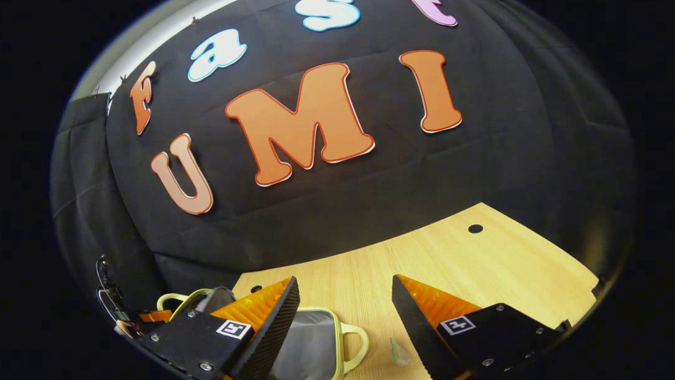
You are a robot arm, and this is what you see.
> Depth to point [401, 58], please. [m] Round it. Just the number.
0.41
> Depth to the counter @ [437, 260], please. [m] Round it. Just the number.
0.50
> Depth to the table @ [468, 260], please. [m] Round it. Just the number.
0.44
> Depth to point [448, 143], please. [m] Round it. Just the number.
0.53
